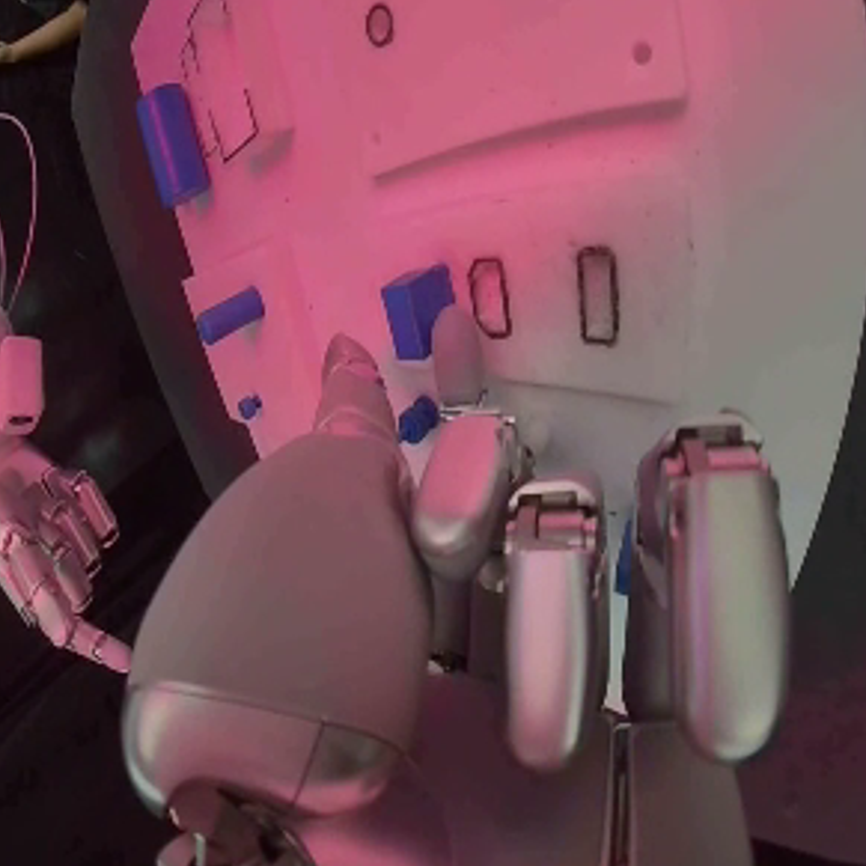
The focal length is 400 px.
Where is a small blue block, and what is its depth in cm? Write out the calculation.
Location: (409, 302)
Opposite edges: (388, 322), (446, 308)
Apparent size = sqrt((446 - 388)^2 + (322 - 308)^2) = 60 px
Actual size ≈ 2.1 cm
Distance = focal length * actual size / apparent size = 400 * 2.1 / 60 = 14.0 cm
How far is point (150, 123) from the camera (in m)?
0.188
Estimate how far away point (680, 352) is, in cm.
9.9
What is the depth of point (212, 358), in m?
0.303
